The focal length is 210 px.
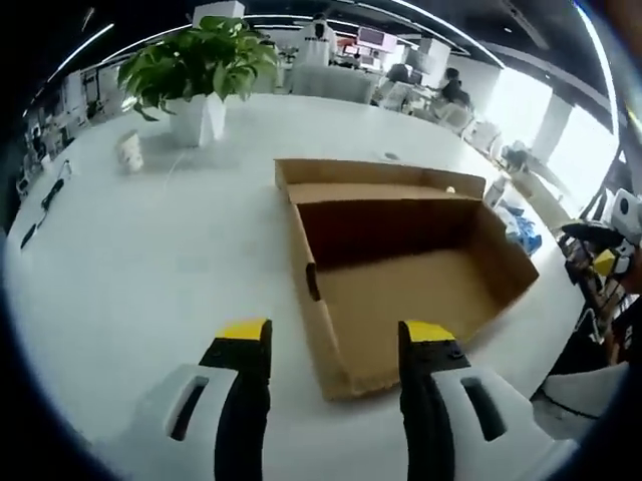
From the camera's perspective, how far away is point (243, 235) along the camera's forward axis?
0.25m

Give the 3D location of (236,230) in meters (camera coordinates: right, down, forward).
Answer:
(-0.122, -0.004, 0.257)

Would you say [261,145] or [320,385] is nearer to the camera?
[320,385]

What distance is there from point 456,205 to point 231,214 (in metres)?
0.31

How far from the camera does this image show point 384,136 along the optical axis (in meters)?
0.60

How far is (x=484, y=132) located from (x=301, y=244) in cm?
363.1

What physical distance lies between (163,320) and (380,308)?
0.24 m

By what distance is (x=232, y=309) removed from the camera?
0.19 metres

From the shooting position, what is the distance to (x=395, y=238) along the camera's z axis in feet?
0.86

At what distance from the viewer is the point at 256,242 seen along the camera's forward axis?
25.2 cm

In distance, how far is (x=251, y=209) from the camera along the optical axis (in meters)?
0.29

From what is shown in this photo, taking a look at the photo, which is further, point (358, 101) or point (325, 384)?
point (358, 101)

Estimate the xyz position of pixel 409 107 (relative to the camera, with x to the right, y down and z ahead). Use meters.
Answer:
(1.484, -2.347, 3.253)

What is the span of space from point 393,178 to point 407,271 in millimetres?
193

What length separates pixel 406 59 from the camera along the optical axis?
101.15 inches

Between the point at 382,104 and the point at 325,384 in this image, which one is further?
the point at 382,104

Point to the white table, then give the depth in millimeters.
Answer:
(150, 261), 196 millimeters

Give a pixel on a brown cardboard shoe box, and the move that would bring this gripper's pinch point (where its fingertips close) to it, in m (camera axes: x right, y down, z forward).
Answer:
(411, 276), offset (0.107, 0.004, 0.130)

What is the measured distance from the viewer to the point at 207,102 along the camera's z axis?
317 mm
